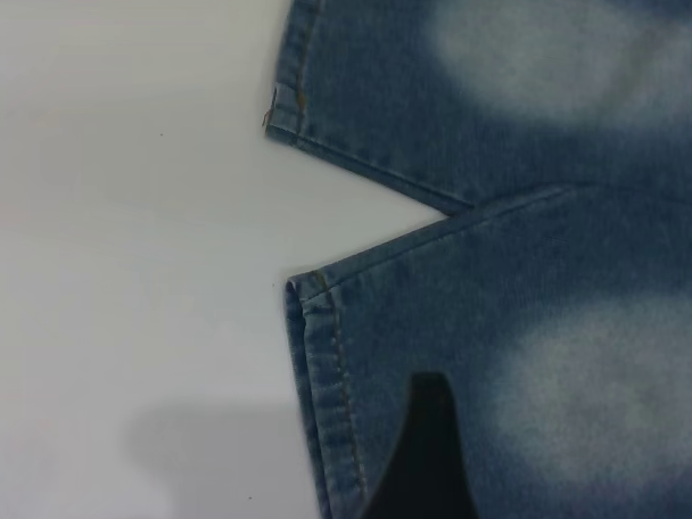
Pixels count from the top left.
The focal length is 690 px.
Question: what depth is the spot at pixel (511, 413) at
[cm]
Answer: Approximately 30.2 centimeters.

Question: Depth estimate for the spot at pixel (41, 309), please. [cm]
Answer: Approximately 29.2 centimeters.

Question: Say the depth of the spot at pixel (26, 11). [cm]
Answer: Approximately 32.2 centimeters.

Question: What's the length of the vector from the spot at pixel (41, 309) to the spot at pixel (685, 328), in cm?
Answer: Approximately 28.0 centimeters.

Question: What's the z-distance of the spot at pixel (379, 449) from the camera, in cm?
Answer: Approximately 29.3 centimeters.

